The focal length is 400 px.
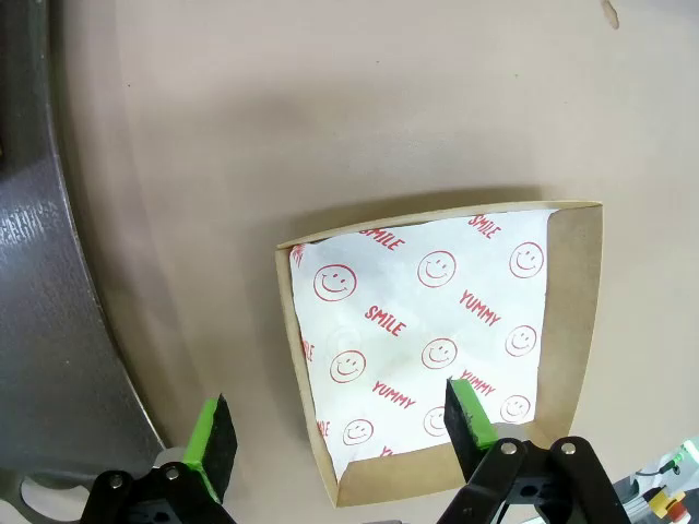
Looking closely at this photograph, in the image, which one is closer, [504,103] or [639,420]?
[504,103]

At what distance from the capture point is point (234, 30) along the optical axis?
0.453 ft

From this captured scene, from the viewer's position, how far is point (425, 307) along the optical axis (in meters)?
0.176

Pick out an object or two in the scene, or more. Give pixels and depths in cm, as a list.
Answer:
- empty paper-lined box (437, 340): 18.3 cm
- dark grey mat (44, 274): 15.6 cm

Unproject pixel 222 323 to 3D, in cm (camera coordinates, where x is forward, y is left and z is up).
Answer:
(17.9, 5.6, -2.5)

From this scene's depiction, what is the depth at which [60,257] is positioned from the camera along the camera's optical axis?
15.4cm

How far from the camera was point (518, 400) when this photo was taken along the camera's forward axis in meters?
0.201

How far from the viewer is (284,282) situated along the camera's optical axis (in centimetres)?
15.0

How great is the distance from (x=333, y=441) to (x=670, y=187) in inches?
9.61

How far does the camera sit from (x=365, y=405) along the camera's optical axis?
0.621 feet

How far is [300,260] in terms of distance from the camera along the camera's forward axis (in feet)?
0.510

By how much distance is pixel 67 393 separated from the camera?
18.0 centimetres

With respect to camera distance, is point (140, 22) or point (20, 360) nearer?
point (140, 22)

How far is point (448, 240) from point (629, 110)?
0.132 m

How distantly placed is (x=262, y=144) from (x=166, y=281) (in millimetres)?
76

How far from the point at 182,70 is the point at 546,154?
16.8 cm

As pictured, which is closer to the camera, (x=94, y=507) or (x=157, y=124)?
(x=94, y=507)

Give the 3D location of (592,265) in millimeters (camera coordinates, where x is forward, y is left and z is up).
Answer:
(155, -113, 2)
